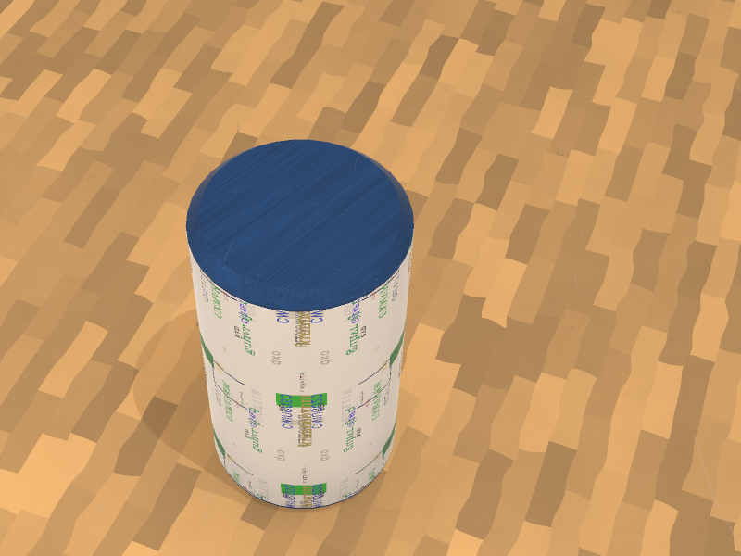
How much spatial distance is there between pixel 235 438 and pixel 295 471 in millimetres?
23

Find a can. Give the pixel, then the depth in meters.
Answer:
(301,316), 0.320 meters

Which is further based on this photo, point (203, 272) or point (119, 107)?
point (119, 107)

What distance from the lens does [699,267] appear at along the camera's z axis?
0.49 m

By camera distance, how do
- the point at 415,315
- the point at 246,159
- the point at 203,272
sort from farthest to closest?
the point at 415,315 → the point at 246,159 → the point at 203,272

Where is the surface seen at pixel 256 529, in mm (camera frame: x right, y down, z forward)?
(-40, 87, 405)

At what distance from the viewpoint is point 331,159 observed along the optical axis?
0.35 meters

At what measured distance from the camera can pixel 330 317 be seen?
12.67 inches

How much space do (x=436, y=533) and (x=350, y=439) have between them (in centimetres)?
5.5

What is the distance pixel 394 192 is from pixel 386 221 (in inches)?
0.45

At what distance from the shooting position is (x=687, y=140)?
0.54 m

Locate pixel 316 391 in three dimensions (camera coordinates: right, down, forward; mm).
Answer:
(-16, 34, 349)

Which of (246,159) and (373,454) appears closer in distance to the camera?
(246,159)

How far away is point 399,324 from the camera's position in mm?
355

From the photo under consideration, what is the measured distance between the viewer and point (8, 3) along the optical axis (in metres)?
0.58

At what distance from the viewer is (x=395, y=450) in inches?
16.78

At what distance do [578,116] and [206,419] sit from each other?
23.1 cm

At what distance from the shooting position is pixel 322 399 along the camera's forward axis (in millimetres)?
353
